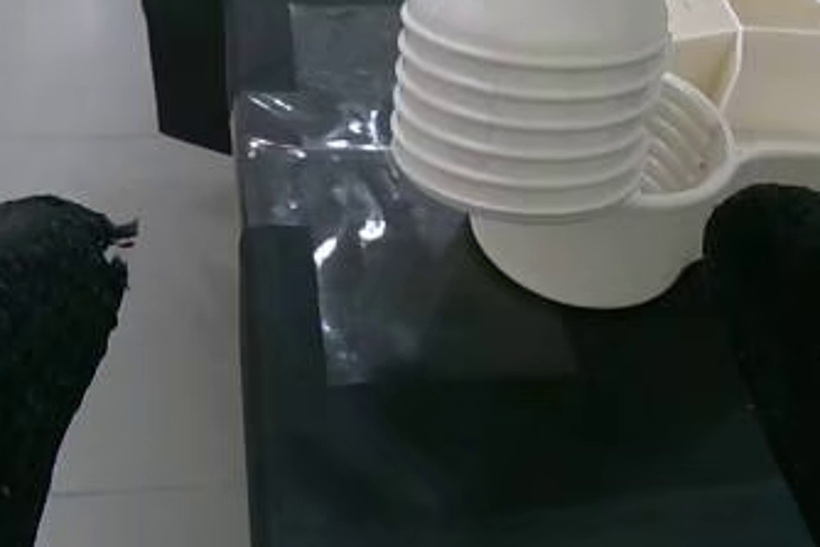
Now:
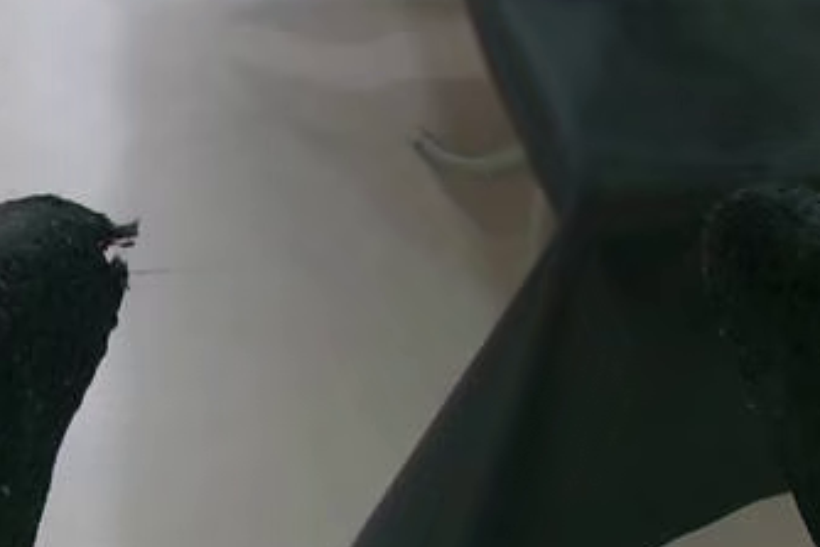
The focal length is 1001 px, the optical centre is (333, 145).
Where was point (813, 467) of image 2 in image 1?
on the gripper
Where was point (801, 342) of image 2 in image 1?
on the gripper
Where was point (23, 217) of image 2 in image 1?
on the gripper
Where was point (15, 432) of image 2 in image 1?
on the gripper
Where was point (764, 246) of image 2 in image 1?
on the gripper
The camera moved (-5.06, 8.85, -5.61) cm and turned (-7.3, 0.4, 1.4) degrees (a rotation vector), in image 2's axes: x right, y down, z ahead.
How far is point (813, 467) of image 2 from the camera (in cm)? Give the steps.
Same point in image 1: it moves with the camera, so can't triangulate
Depth by eye ≈ 8.3 cm
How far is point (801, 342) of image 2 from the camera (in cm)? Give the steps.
Same point in image 1: it moves with the camera, so can't triangulate
Depth by eye ≈ 8.5 cm
